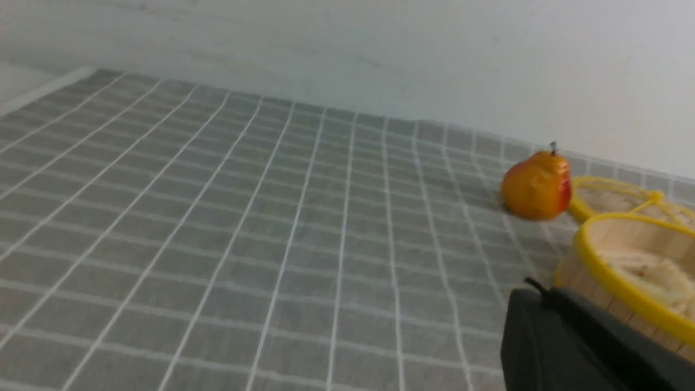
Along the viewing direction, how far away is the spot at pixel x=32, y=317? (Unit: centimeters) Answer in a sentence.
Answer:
Seen from the camera, the spot at pixel x=32, y=317 lies at a depth of 30.0 cm.
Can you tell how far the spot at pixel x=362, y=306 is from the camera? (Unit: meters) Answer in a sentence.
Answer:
The spot at pixel x=362, y=306 sits 0.385 m from the camera.
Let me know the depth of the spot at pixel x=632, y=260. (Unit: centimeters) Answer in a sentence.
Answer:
Seen from the camera, the spot at pixel x=632, y=260 lies at a depth of 51.1 cm.
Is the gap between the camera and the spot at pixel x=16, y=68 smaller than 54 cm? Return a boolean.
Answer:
false
